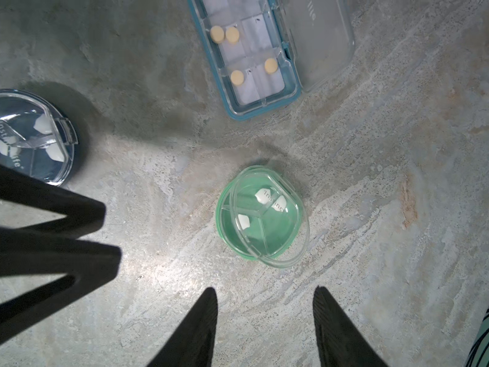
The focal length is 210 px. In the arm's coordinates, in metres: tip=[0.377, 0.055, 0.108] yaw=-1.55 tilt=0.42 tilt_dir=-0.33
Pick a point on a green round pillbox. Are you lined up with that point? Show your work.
Green round pillbox: at (257, 219)
Spot straight below the gripper: (246, 235)
Error right in the picture ≈ 0.011 m
Error up in the picture ≈ 0.012 m
Picture right, in the arm's axes = (cos(yaw), sin(yaw)) = (cos(-1.55), sin(-1.55)) = (0.021, -1.000)
Picture up, in the arm's axes = (-sin(yaw), cos(yaw)) = (1.000, 0.021)
Move = error right * picture right + error up * picture up = 0.011 * (0.021, -1.000) + 0.012 * (1.000, 0.021) = (0.012, -0.011) m
New position = tip + move = (0.377, 0.055) + (0.012, -0.011) = (0.389, 0.044) m
Length of the move = sqrt(0.012^2 + (-0.011)^2) = 0.016 m
Lined up (within 0.02 m)? 0.016 < 0.02, so yes
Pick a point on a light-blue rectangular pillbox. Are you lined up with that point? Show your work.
Light-blue rectangular pillbox: at (257, 63)
Spot straight below the gripper: (246, 235)
Error right in the picture ≈ 0.010 m
Error up in the picture ≈ 0.141 m
Picture right, in the arm's axes = (cos(yaw), sin(yaw)) = (cos(-1.55), sin(-1.55)) = (0.021, -1.000)
Picture up, in the arm's axes = (-sin(yaw), cos(yaw)) = (1.000, 0.021)
Move = error right * picture right + error up * picture up = 0.010 * (0.021, -1.000) + 0.141 * (1.000, 0.021) = (0.141, -0.007) m
New position = tip + move = (0.377, 0.055) + (0.141, -0.007) = (0.518, 0.048) m
Length of the move = sqrt(0.141^2 + (-0.007)^2) = 0.141 m
Lined up (within 0.02 m)? 0.141 >= 0.02, so no
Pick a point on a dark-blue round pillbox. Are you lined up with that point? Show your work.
Dark-blue round pillbox: at (19, 137)
Spot straight below the gripper: (246, 235)
Error right in the picture ≈ -0.172 m
Error up in the picture ≈ 0.076 m
Picture right, in the arm's axes = (cos(yaw), sin(yaw)) = (cos(-1.55), sin(-1.55)) = (0.021, -1.000)
Picture up, in the arm's axes = (-sin(yaw), cos(yaw)) = (1.000, 0.021)
Move = error right * picture right + error up * picture up = -0.172 * (0.021, -1.000) + 0.076 * (1.000, 0.021) = (0.072, 0.174) m
New position = tip + move = (0.377, 0.055) + (0.072, 0.174) = (0.449, 0.229) m
Length of the move = sqrt(0.072^2 + 0.174^2) = 0.188 m
Lined up (within 0.02 m)? 0.188 >= 0.02, so no
